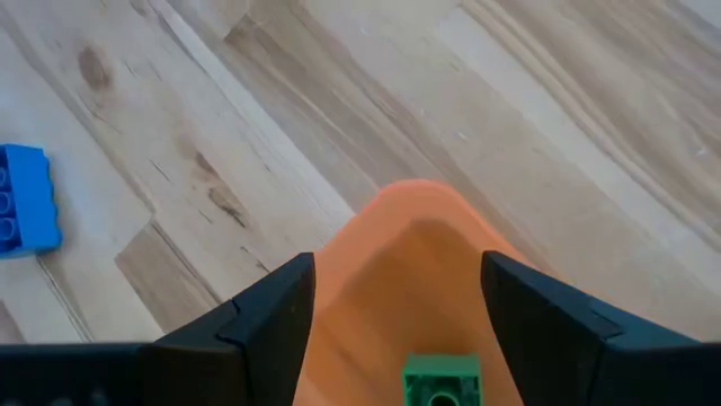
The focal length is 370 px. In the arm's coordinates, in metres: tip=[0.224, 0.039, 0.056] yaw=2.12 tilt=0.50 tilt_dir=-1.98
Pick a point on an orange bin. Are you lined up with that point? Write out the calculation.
Orange bin: pixel (399, 294)
Going straight down, the gripper lands at: (431, 249)
Error right in the image: about -0.016 m
Error up in the image: about -0.022 m
Image right, in the arm's axes = (cos(yaw), sin(yaw)) = (cos(2.12), sin(2.12)) = (-0.522, 0.853)
Image up, in the arm's axes = (-sin(yaw), cos(yaw)) = (-0.853, -0.522)
Move = error right * image right + error up * image up = -0.016 * (-0.522, 0.853) + (-0.022) * (-0.853, -0.522) = (0.027, -0.002) m
Goal = tip + move = (0.224, 0.039) + (0.027, -0.002) = (0.251, 0.037) m
Distance to move = sqrt(0.027^2 + (-0.002)^2) = 0.027 m
Lined up (within 0.02 m)? 0.027 >= 0.02, so no
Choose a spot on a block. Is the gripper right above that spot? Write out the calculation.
Block: pixel (30, 236)
Going straight down, the gripper lands at: (431, 249)
Error right in the image: about -0.228 m
Error up in the image: about 0.003 m
Image right, in the arm's axes = (cos(yaw), sin(yaw)) = (cos(2.12), sin(2.12)) = (-0.522, 0.853)
Image up, in the arm's axes = (-sin(yaw), cos(yaw)) = (-0.853, -0.522)
Move = error right * image right + error up * image up = -0.228 * (-0.522, 0.853) + 0.003 * (-0.853, -0.522) = (0.116, -0.196) m
Goal = tip + move = (0.224, 0.039) + (0.116, -0.196) = (0.340, -0.157) m
Distance to move = sqrt(0.116^2 + (-0.196)^2) = 0.228 m
Lined up (within 0.02 m)? 0.228 >= 0.02, so no
